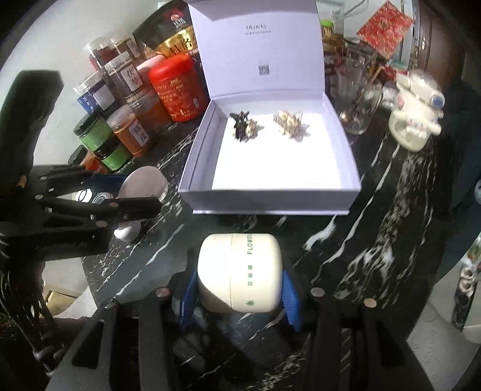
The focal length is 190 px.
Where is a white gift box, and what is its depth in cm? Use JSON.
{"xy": [261, 49], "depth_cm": 22.9}
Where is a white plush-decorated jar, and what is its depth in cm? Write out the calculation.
Location: (239, 268)
Opposite edges: (197, 272), (282, 272)
Size in pixels = 282 - 197 = 85 px
Real size: about 4.6 cm
Depth = focal length * real size / size in pixels = 190 * 4.6 / 85 = 10.3 cm
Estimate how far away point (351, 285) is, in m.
0.179
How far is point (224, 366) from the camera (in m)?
0.164
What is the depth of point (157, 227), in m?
0.275
